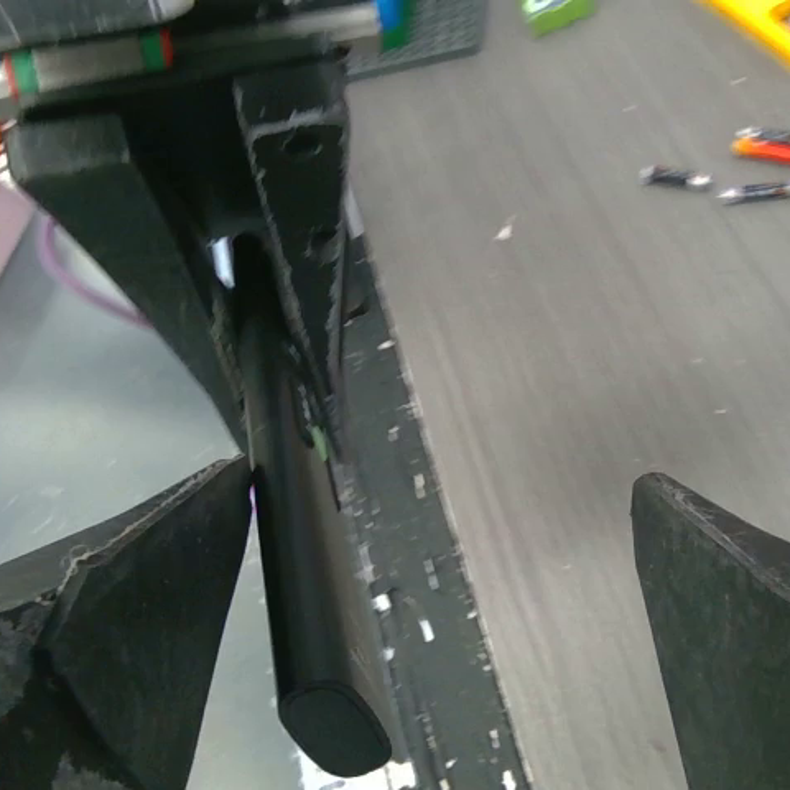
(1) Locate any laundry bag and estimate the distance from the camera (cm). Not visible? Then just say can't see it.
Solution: can't see it
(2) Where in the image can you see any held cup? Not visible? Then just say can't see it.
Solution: can't see it
